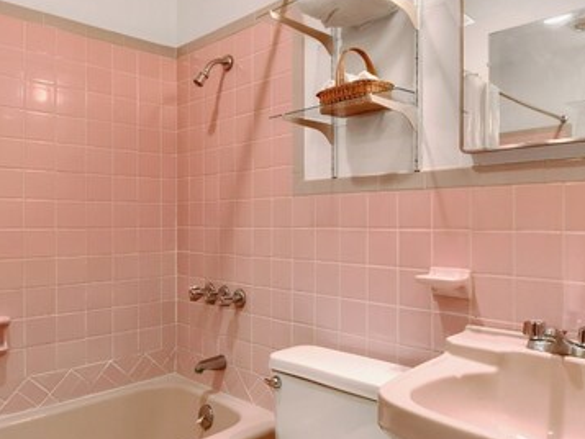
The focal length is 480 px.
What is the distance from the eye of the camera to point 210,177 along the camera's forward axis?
208cm

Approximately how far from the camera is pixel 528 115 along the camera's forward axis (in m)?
1.15

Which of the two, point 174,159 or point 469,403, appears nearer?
point 469,403

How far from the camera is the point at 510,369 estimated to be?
3.55 ft

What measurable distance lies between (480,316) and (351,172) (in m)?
0.59

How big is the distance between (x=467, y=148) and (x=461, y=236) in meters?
0.23

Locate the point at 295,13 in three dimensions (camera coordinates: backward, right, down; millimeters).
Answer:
(-1638, 13, -697)

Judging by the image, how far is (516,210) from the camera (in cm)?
117

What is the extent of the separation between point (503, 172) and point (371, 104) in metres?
0.42

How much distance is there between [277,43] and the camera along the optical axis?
178 centimetres

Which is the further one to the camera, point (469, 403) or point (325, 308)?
point (325, 308)

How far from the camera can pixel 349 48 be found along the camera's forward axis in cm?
147

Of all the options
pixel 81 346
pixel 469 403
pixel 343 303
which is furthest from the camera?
pixel 81 346

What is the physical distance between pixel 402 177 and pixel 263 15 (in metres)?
0.89

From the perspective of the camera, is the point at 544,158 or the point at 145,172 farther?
the point at 145,172

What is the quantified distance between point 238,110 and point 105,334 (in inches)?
42.8

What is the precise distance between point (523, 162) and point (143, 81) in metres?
1.67

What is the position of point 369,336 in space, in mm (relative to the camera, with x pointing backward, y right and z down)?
(-1475, 238, 359)

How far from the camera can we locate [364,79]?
4.34ft

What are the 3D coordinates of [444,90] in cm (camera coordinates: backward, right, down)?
(-132, 42, -35)

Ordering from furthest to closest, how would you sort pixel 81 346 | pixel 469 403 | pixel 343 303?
1. pixel 81 346
2. pixel 343 303
3. pixel 469 403

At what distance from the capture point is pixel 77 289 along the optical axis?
6.50ft

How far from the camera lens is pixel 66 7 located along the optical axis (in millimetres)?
1963
